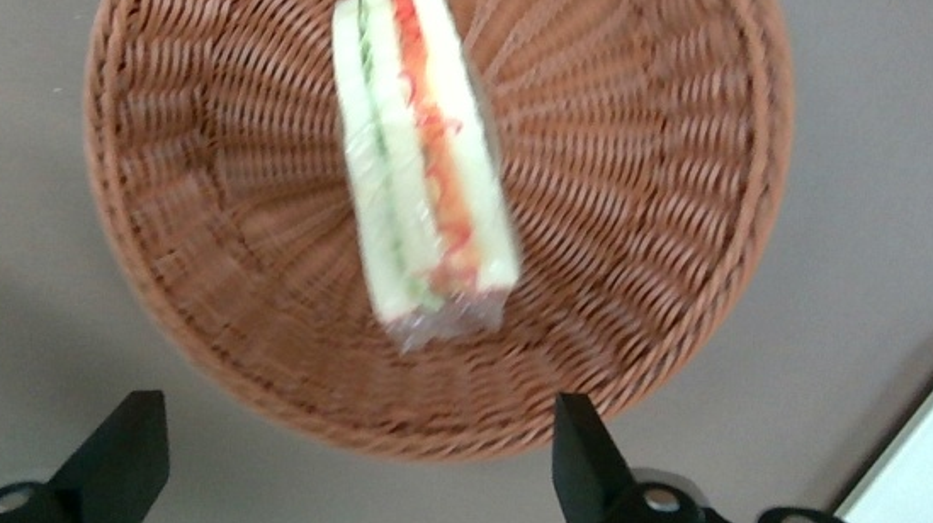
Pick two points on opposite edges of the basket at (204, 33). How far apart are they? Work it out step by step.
True size ~ 28.8 cm
Edges: (85, 118), (791, 118)
Apparent size = 791 - 85 = 706 px
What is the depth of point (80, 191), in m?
0.34
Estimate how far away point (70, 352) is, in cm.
36.4
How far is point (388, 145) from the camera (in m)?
0.23
